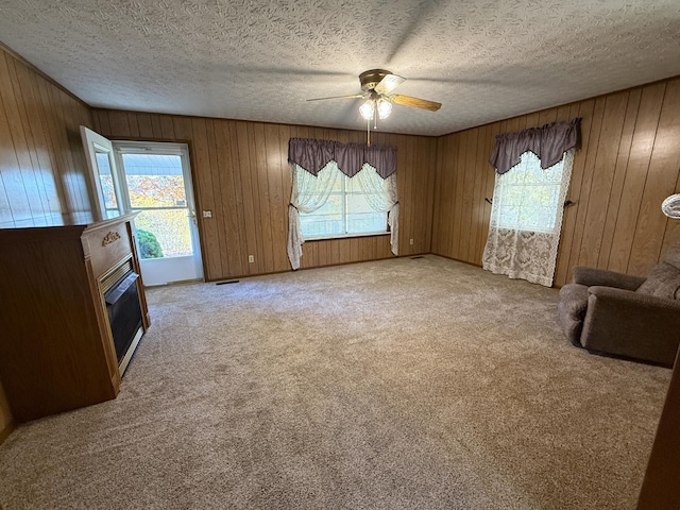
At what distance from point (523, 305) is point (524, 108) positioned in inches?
98.4

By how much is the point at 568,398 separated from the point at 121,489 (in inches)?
100

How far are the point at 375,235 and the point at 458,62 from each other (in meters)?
3.28

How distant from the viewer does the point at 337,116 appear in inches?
152

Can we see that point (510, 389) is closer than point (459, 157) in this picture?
Yes

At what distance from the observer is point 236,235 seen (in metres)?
4.29

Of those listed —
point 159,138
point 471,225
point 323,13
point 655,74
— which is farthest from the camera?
point 471,225

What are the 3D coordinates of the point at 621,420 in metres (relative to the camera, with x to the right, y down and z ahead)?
(1.64, 0.96, 1.64)

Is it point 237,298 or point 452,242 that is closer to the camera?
point 237,298

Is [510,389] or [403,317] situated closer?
[510,389]

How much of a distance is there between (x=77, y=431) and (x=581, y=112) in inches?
213

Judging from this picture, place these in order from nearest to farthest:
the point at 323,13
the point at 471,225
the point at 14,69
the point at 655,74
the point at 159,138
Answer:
the point at 323,13 → the point at 14,69 → the point at 655,74 → the point at 159,138 → the point at 471,225

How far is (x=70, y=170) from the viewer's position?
273cm

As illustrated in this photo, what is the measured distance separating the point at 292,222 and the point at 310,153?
3.70 feet

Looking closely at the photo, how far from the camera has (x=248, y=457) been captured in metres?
1.45

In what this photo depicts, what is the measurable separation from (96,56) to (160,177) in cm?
196

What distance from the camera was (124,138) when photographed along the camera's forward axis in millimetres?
3531

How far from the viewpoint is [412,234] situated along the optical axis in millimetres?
5629

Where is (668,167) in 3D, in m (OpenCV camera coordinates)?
(3.21, -0.85, 2.74)

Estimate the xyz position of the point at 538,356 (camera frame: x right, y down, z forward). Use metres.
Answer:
(1.60, 0.82, 2.27)

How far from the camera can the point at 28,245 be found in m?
1.58

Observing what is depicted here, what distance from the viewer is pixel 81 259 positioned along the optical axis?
5.54 ft

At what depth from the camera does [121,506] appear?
1222 mm
